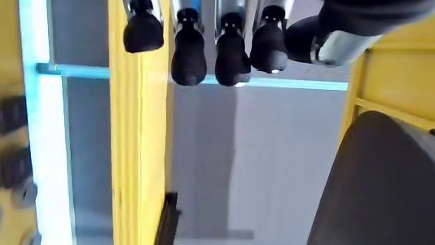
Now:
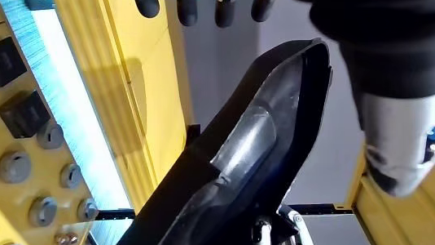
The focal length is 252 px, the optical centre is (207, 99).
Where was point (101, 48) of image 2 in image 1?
[116, 109]
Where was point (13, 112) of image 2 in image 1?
[3, 162]
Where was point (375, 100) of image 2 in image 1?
moved
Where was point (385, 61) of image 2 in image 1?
moved
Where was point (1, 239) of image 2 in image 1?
out of view
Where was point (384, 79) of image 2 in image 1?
moved
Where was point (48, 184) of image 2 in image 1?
out of view
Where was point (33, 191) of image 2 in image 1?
out of view
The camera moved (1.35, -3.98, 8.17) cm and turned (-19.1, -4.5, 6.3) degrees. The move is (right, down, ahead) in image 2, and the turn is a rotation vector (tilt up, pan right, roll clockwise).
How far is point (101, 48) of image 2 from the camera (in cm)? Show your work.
Match in image 1: (116, 109)
Lens distortion: small
With the camera's turn undone = (116, 109) rotated by (19.1, 4.5, -6.3) degrees = (132, 33)
Shift in x = 132 − 101 = 31 px
Pixels from centre = 132 − 207 = -75 px
Depth = (focal length × move right − pixels from centre × move ahead) / shift = (252 × 1.35 − (-75) × 8.17) / 31 = (340.2 − (-612.75)) / 31 = 952.95 / 31 = 30.7 cm
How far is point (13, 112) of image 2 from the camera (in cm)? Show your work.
Match in image 1: (3, 162)
Lens distortion: small
With the camera's turn undone = (3, 162) rotated by (19.1, 4.5, -6.3) degrees = (43, 95)
Shift in x = 43 − 13 = 30 px
Pixels from centre = 43 − 207 = -164 px
Depth = (focal length × move right − pixels from centre × move ahead) / shift = (252 × 1.35 − (-164) × 8.17) / 30 = (340.2 − (-1339.88)) / 30 = 1680.08 / 30 = 56.0 cm
